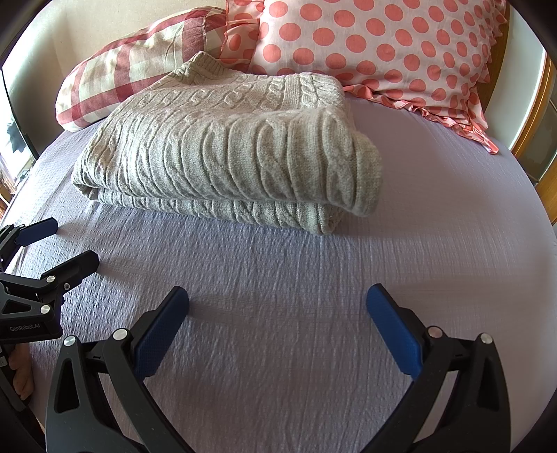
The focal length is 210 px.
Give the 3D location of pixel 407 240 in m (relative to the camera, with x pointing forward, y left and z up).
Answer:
(0.131, -0.089, -0.009)

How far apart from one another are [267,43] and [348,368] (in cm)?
33.2

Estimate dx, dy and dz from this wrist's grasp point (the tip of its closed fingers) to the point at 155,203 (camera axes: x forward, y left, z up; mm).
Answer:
(1, 86, 53)

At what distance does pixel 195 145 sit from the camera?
0.09m

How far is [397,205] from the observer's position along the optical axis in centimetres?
14.8

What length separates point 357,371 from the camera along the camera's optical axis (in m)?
0.09

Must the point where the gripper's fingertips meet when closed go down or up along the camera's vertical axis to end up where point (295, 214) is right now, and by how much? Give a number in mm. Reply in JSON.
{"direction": "up", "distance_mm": 43}

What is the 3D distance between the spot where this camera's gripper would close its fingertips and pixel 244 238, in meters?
0.04

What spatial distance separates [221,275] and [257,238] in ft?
0.10

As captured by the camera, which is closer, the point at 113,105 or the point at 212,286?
the point at 212,286

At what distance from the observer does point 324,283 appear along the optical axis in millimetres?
116

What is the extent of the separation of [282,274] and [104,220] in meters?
0.16

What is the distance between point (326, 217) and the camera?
0.366 feet

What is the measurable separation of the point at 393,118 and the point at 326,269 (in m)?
0.23

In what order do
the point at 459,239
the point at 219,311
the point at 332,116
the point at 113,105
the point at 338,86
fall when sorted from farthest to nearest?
the point at 113,105 > the point at 338,86 > the point at 459,239 > the point at 219,311 > the point at 332,116

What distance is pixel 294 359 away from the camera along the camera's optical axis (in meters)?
0.09

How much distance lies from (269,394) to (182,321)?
0.191 ft

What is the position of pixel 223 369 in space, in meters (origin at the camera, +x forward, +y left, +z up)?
(0.090, 0.028, -0.072)

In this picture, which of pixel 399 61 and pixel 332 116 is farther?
pixel 399 61

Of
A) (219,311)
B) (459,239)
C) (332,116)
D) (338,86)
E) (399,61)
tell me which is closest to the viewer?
(332,116)

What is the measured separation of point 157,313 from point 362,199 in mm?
103

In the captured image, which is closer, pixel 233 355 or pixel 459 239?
pixel 233 355

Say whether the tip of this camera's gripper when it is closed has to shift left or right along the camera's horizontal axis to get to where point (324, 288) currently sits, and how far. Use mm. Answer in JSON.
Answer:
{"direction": "right", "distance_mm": 24}

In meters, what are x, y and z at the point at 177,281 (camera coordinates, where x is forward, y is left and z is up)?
(0.116, 0.061, -0.032)

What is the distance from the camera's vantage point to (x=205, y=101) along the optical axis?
5.39 inches

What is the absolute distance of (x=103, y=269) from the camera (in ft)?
0.38

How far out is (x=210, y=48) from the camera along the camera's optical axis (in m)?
0.20
